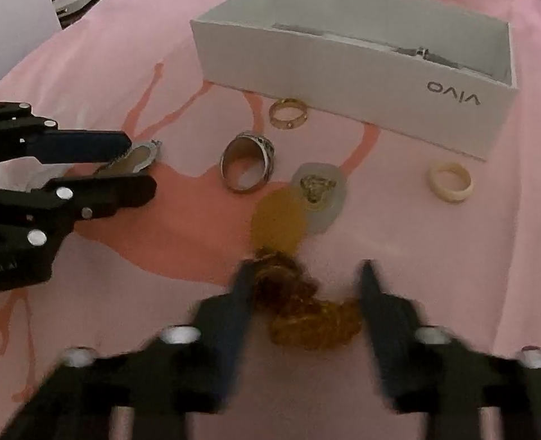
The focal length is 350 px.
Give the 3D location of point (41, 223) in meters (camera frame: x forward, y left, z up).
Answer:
(0.110, 0.087, -0.003)

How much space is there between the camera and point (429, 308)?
11.8 cm

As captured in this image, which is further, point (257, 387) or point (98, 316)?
point (98, 316)

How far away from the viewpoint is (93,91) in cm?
23.9

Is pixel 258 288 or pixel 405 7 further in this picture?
pixel 405 7

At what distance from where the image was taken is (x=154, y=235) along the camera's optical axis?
0.505 feet

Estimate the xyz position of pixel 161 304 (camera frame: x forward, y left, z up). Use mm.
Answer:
(135, 45, -35)

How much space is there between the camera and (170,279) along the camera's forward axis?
0.460 feet

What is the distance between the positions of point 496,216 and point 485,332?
0.056 m

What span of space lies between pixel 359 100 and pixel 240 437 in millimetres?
163

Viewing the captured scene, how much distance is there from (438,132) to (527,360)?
126 millimetres

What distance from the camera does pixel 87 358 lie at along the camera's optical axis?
0.070 metres

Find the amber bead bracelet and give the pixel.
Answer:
[308, 315]

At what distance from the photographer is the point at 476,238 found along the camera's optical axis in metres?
0.130

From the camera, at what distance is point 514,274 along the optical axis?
117mm

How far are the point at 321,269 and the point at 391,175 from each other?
5.9 cm

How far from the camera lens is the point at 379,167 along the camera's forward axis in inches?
6.27

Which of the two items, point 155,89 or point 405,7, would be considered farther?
point 155,89
